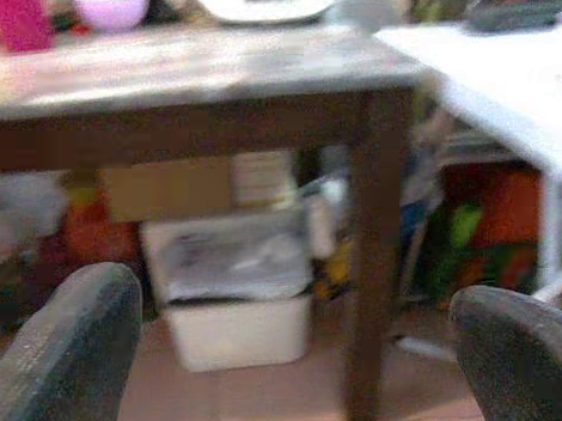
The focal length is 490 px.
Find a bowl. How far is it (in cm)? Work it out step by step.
Pixel: (112, 10)
Endpoints: (79, 14), (147, 7)
Size in pixels = √((147 − 79)² + (14 − 7)²) = 68 px
Real size ≈ 13.2 cm
Distance = focal length × real size / size in pixels = 490 × 13.2 / 68 = 95.1 cm
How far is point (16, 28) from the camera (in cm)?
79.3
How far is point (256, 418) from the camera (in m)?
1.027
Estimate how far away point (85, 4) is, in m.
0.926
